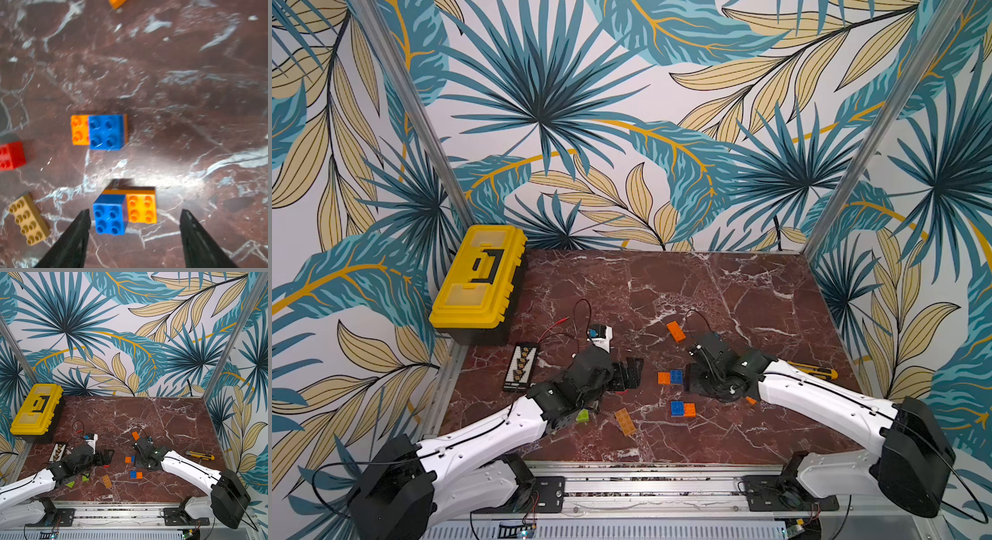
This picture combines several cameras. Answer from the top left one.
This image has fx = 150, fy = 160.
From end to end, how long is the tan brick seen at (28, 221)? Answer in cm. Just the number.
Answer: 6.3
Planning a pinch grasp on the tan brick seen at (28, 221): how wide is it? Answer in cm. Just the number.
Answer: 3.4
